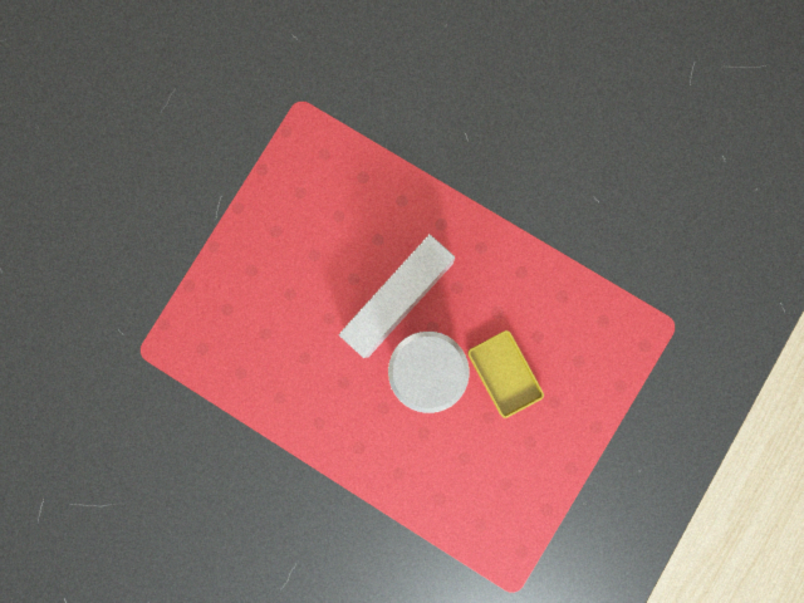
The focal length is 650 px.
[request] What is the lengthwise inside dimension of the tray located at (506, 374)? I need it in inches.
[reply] 2.8 in.
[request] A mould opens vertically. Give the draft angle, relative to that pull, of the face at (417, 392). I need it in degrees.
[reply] 90°.
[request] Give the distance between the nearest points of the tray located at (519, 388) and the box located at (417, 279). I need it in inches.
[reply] 2.7 in.
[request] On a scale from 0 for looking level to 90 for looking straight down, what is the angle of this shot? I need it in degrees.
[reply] 85°.
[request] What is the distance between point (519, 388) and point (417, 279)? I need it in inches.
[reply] 6.0 in.
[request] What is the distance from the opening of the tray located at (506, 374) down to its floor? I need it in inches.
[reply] 0.5 in.
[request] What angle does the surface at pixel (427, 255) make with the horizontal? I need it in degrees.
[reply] 0°.
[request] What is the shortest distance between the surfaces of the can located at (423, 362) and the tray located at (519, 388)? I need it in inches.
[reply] 0.3 in.
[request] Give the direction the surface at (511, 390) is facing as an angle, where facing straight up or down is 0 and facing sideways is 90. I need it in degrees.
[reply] 0°.
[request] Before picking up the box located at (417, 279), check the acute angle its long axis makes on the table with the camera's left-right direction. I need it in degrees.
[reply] 48°.
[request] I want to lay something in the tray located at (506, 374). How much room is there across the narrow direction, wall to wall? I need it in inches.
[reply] 1.7 in.
